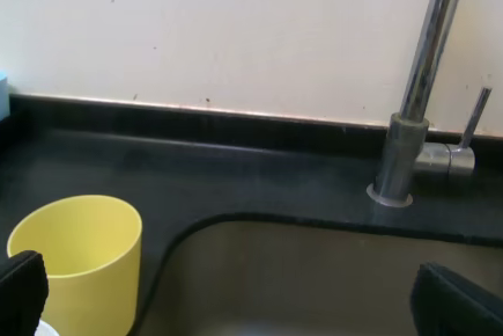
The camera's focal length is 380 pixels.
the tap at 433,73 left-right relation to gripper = right
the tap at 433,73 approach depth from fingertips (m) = 0.264
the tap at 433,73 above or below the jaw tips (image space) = above
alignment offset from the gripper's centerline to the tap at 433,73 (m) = right: 0.177; down: 0.030
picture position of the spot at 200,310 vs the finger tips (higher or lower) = lower
